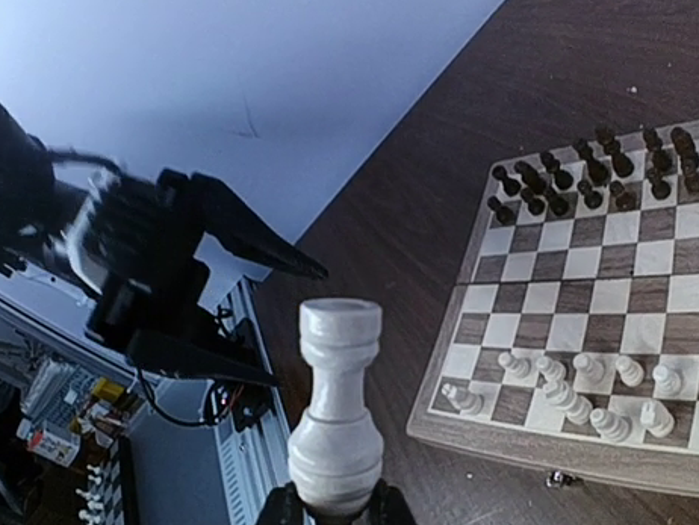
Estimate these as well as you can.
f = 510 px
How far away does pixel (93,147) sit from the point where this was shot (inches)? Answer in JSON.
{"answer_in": 27.3}
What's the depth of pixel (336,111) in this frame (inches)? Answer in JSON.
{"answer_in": 31.3}
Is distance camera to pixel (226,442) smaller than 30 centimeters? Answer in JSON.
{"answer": false}
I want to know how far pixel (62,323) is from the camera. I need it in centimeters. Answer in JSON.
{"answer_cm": 81.1}
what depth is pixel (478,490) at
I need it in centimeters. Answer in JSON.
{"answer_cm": 36.5}
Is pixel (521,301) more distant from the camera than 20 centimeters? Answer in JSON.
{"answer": true}
